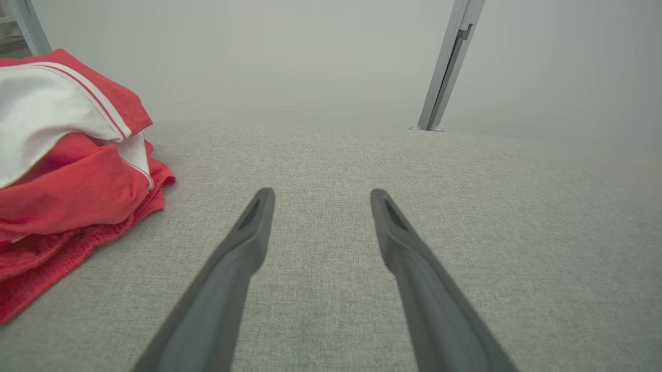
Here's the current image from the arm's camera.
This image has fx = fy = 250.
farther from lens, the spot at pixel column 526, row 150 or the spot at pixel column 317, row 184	spot at pixel column 526, row 150
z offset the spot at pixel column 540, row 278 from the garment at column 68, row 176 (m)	0.032
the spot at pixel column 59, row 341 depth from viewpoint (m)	0.147
